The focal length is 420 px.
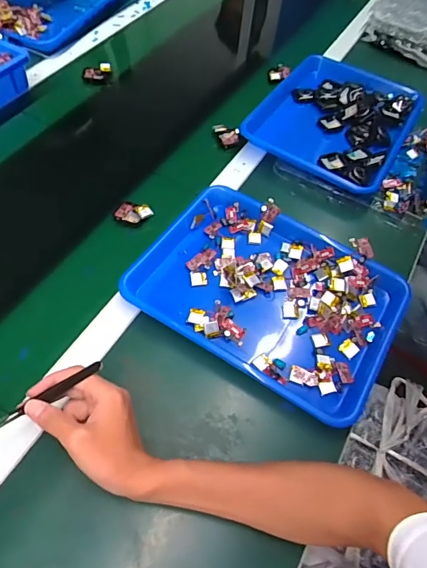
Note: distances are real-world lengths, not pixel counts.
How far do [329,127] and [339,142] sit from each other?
0.04m

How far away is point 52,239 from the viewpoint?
1.27 meters

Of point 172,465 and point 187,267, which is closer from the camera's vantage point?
point 172,465

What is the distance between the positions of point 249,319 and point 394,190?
35.7 cm

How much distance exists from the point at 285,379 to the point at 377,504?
0.17m

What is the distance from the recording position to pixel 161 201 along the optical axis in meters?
0.64

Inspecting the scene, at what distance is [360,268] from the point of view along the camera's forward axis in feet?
1.90

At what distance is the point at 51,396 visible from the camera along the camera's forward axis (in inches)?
15.91

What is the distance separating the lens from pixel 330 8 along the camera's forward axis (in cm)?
103.3

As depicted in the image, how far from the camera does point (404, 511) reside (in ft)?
1.18

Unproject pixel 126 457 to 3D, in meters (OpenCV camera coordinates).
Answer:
(-0.080, 0.161, 0.381)

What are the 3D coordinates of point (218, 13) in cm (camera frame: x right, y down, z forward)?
(2.1, -103.6, 167.0)

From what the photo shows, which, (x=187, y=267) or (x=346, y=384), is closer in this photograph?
(x=346, y=384)

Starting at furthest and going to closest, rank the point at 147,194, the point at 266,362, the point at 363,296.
the point at 147,194 → the point at 363,296 → the point at 266,362

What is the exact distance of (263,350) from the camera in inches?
20.39

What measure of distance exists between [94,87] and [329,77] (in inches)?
18.07

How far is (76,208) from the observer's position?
1297mm

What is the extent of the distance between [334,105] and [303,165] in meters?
0.17

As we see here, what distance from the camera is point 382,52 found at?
3.368ft

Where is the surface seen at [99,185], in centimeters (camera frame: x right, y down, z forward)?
(-34.9, -30.1, 131.2)

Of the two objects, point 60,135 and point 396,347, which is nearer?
point 396,347

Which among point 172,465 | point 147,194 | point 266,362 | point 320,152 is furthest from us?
point 320,152

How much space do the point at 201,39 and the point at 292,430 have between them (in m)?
1.68
